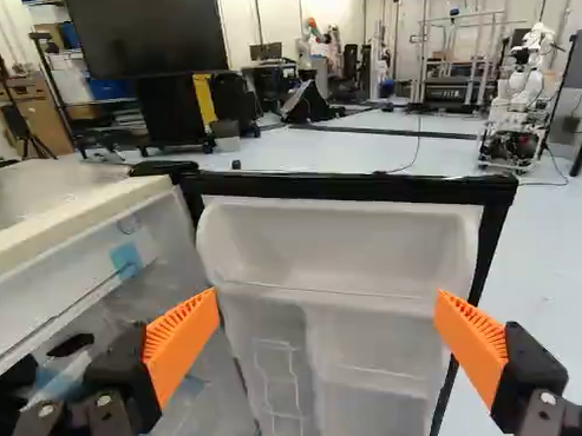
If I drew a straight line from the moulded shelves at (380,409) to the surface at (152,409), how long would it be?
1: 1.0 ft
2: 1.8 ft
2

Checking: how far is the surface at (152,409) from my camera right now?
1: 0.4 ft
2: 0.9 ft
1

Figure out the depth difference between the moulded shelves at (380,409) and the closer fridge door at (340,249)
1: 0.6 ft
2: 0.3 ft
2

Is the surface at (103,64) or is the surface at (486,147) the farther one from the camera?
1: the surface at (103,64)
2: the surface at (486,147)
1

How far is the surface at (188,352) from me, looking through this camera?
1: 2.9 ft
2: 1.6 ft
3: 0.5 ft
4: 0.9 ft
3

